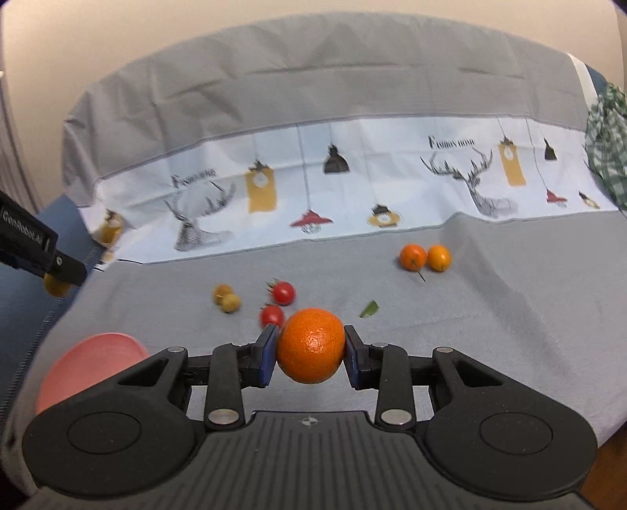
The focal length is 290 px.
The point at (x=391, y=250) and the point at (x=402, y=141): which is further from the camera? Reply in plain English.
Of the point at (x=391, y=250) and the point at (x=402, y=141), the more distant from the viewpoint is the point at (x=402, y=141).
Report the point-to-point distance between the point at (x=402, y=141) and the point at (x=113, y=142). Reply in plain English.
The point at (x=402, y=141) and the point at (x=113, y=142) are 680 millimetres apart.
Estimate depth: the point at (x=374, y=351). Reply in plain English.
The picture puts the point at (x=374, y=351) at a depth of 103 millimetres.
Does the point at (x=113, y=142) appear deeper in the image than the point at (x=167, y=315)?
Yep
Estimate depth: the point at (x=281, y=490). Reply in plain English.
From the lens, the point at (x=281, y=490) is about 37 millimetres away.
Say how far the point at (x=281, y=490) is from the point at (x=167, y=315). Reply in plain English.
The real-world distance between the point at (x=281, y=490) and the point at (x=167, y=315) is approximately 424 millimetres.
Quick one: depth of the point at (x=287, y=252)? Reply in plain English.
The point at (x=287, y=252) has a depth from the camera of 493 millimetres.
